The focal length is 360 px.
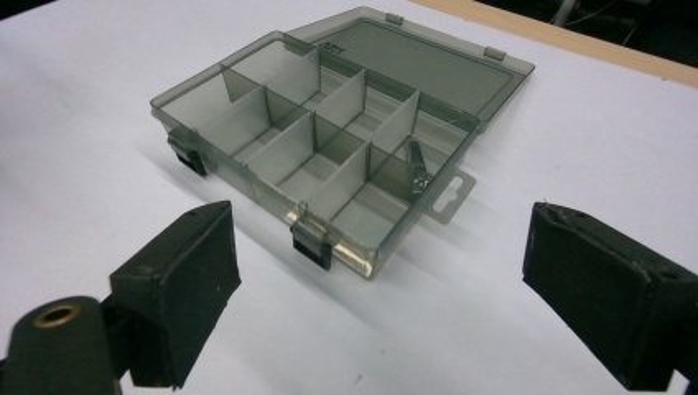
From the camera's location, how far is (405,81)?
0.330 m

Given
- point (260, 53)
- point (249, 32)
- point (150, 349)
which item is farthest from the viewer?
point (249, 32)

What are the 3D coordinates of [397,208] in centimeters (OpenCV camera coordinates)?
(3.4, 0.8, 24.5)

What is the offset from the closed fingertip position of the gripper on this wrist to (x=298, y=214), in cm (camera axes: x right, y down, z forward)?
(-3.7, 0.4, 9.0)

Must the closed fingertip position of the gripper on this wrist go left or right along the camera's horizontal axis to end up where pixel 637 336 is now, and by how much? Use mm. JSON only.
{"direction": "right", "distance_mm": 44}

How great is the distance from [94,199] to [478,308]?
26.4cm

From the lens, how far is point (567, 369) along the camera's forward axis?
0.185 m

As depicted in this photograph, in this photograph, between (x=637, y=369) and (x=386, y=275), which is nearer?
(x=637, y=369)

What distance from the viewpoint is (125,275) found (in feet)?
0.201

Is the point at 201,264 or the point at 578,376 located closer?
the point at 201,264

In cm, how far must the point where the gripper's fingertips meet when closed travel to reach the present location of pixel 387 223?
12.8

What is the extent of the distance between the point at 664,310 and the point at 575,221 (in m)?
0.025

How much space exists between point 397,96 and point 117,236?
0.218 meters

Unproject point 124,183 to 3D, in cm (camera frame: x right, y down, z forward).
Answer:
(-16.3, -1.0, 25.8)

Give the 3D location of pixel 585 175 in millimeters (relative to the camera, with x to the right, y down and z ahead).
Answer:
(177, -16, 266)

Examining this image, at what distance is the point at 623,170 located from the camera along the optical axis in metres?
0.270

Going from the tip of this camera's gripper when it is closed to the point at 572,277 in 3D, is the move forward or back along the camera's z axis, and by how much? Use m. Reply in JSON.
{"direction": "back", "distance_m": 0.033}

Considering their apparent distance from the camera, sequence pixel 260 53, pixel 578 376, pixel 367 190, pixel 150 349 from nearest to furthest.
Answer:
pixel 150 349 → pixel 578 376 → pixel 367 190 → pixel 260 53

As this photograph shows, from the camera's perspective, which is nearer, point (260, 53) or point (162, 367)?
point (162, 367)

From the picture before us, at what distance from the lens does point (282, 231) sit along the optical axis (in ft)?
0.771

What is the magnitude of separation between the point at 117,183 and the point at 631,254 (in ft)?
0.960

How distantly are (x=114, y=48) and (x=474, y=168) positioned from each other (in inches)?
14.75

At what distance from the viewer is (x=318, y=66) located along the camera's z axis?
30.3 cm

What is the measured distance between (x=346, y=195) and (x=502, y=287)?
0.112m

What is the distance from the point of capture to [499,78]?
331mm

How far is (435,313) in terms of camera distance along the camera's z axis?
20.3 cm

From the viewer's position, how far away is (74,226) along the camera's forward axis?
0.236m
